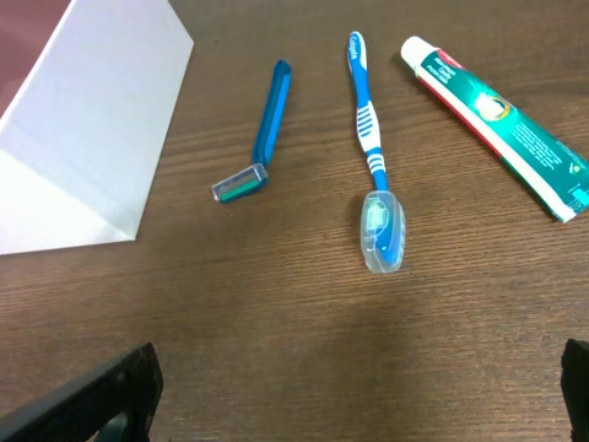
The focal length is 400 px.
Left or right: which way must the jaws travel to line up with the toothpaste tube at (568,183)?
right
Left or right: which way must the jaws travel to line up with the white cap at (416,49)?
right
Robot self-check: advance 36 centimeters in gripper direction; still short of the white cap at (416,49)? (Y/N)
N
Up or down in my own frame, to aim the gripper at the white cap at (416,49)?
up
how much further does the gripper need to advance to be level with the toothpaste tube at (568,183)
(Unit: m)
0.110 meters
